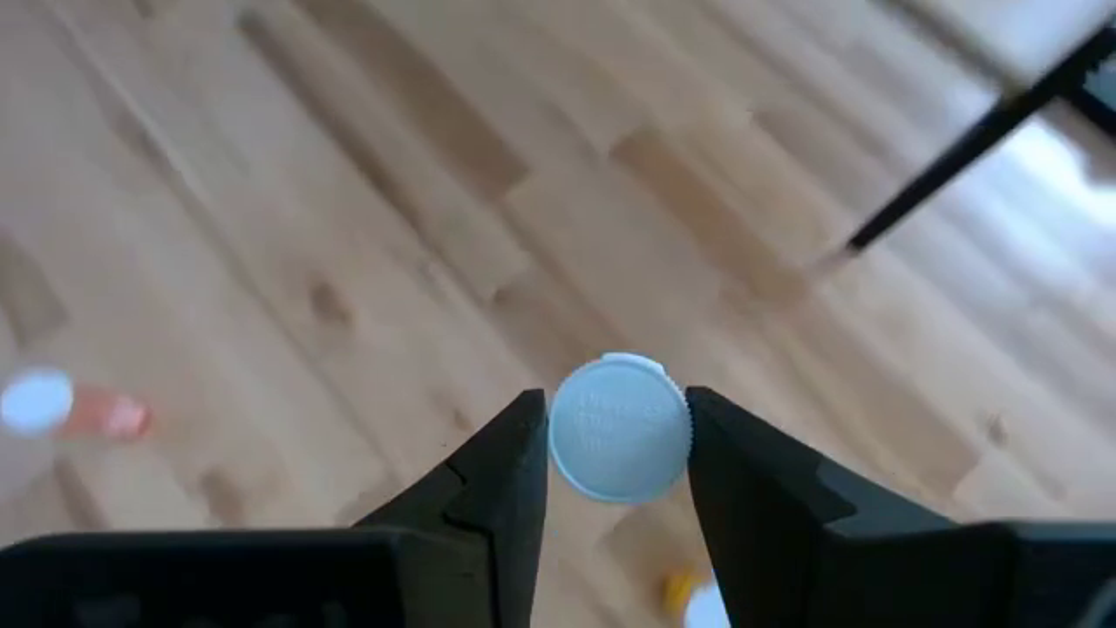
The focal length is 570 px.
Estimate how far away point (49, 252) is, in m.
0.335
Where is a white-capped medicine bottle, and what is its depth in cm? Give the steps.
Pixel: (618, 430)
Endpoints: (619, 353), (619, 501)
Size in the image = 501 - 353 = 148 px
Real size ≈ 2.6 cm
Distance = focal length * real size / size in the image = 570 * 2.6 / 148 = 10.0 cm
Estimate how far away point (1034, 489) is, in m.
0.318
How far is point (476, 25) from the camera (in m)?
0.395
